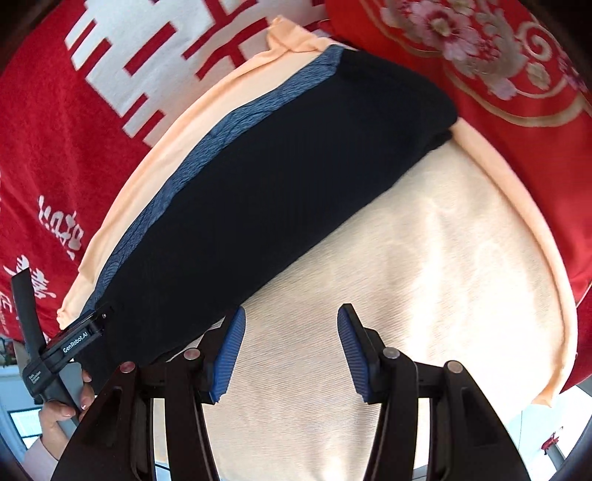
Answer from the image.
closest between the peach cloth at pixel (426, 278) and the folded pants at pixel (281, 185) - the peach cloth
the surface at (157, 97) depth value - 203 millimeters
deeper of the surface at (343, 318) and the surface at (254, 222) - the surface at (254, 222)
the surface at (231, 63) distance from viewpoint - 211 millimeters
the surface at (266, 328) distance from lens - 160 millimeters
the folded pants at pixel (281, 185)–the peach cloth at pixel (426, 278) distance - 113 millimeters
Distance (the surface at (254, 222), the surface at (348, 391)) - 137 millimeters
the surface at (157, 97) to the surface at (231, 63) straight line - 104 millimeters
